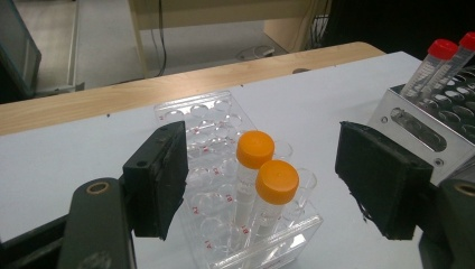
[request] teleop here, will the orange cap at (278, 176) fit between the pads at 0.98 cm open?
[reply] No.
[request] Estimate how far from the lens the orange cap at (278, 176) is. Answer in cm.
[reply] It's roughly 12 cm from the lens.
